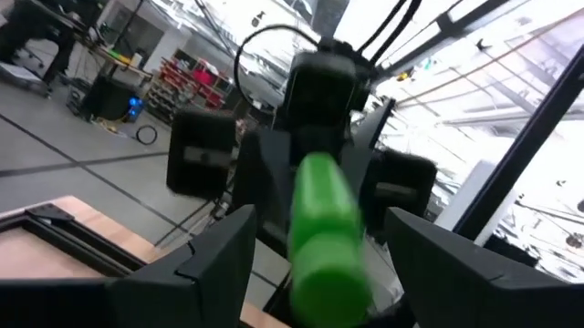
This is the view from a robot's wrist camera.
Which is farther away in this picture, the surface at (35, 144) or the surface at (278, 174)? Answer in JSON.
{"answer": "surface at (35, 144)"}
Tell me the distance from the camera to the surface at (464, 150). (in m) Answer in JSON.
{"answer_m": 4.08}
How far does the surface at (201, 70) lie from the point of view of this shot? (in m) Answer in JSON.
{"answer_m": 4.56}
Please estimate how far the surface at (464, 150) lies from the surface at (201, 70). (in m) Answer in JSON.
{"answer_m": 4.05}
Estimate the camera's range to the surface at (90, 257). (in m) Answer in JSON.
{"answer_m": 0.56}
